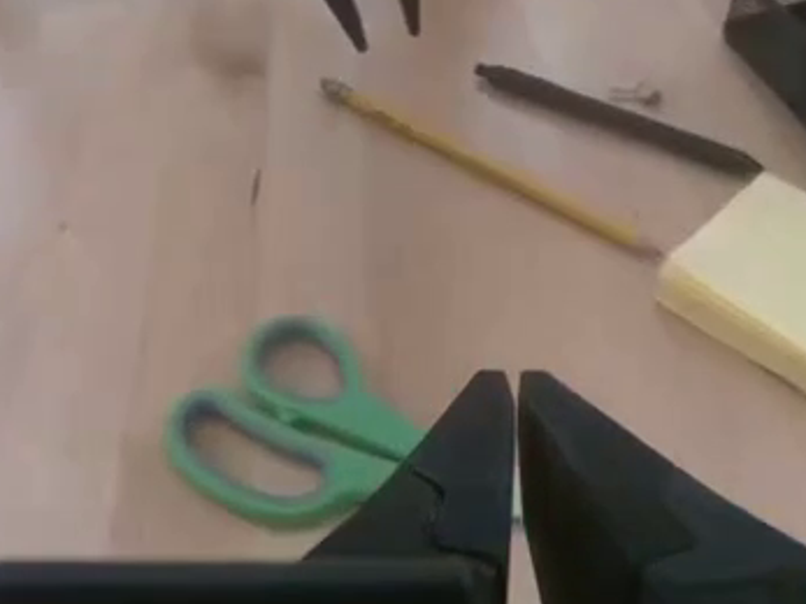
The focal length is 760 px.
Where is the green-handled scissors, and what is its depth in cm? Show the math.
Position in the image: (344, 433)
Edges: (217, 500), (361, 368)
Apparent size = sqrt((361 - 217)**2 + (500 - 368)**2) = 195 px
True size ~ 6.6 cm
Distance = focal length * true size / apparent size = 760 * 6.6 / 195 = 25.7 cm
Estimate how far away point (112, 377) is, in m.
0.290
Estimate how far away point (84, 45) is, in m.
0.426
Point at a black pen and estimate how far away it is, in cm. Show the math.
Position in the image: (707, 152)
Edges: (478, 70), (760, 171)
Apparent size = sqrt((760 - 478)**2 + (171 - 70)**2) = 300 px
True size ~ 14.2 cm
Distance = focal length * true size / apparent size = 760 * 14.2 / 300 = 36.0 cm
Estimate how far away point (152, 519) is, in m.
0.254
